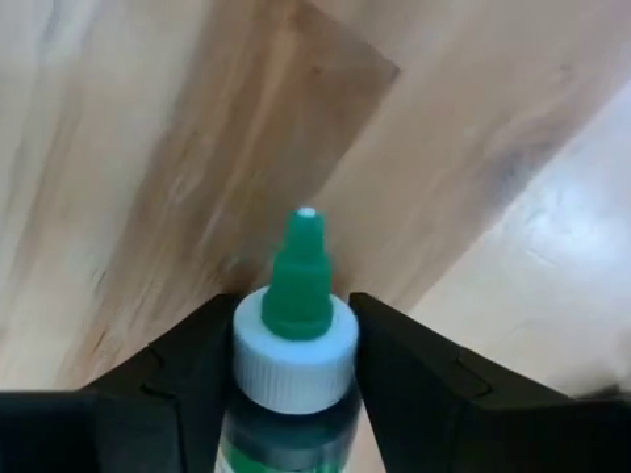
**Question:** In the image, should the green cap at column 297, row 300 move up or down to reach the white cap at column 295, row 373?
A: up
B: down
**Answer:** B

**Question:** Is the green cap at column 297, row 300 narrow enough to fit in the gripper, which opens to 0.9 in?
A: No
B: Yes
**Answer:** B

